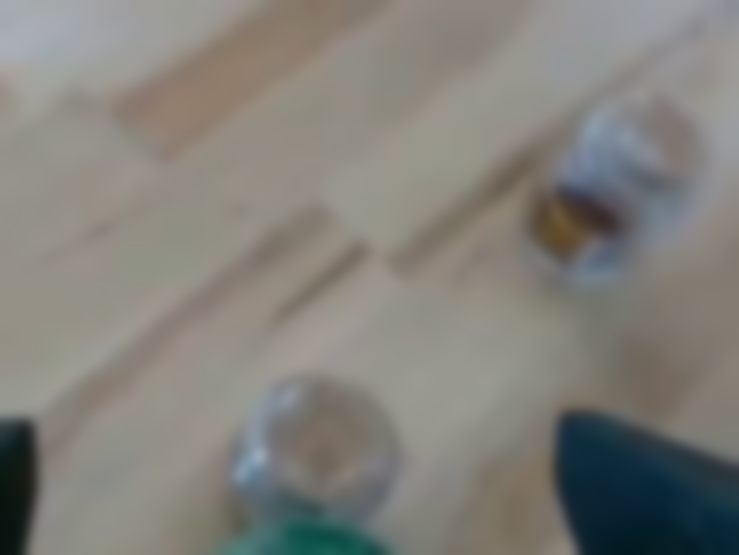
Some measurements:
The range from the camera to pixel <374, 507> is 20.8 centimeters.
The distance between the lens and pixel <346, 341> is 27.8 centimeters.
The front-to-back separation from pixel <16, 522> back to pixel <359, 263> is 20.0 centimeters.
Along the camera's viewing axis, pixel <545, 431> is 28.1 centimeters out.
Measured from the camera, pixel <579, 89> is 34.7 centimeters away.
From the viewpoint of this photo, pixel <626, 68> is 35.7 centimeters away.
